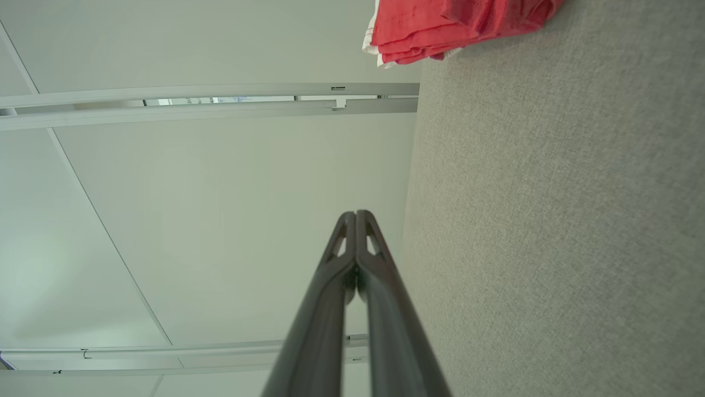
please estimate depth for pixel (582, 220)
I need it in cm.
It's about 15.5 centimetres away.
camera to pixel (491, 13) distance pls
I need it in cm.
About 15.4 centimetres from the camera.
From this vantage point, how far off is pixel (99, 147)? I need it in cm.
73.0 centimetres.
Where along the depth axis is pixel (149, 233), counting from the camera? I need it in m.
Its depth is about 0.877 metres.
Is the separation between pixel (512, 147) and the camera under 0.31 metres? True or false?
true
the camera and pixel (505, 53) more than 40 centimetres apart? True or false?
false
